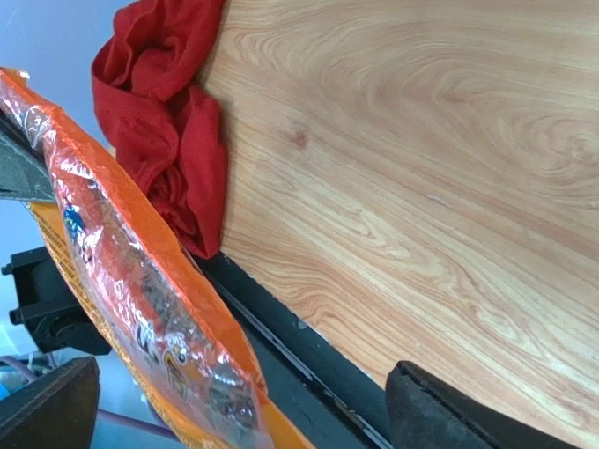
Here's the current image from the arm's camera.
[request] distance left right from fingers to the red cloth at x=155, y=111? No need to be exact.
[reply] left 3 inches
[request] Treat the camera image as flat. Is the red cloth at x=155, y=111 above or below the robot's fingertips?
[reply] above
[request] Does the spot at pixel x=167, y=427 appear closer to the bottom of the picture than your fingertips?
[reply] yes
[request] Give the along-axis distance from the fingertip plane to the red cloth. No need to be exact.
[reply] 15 inches
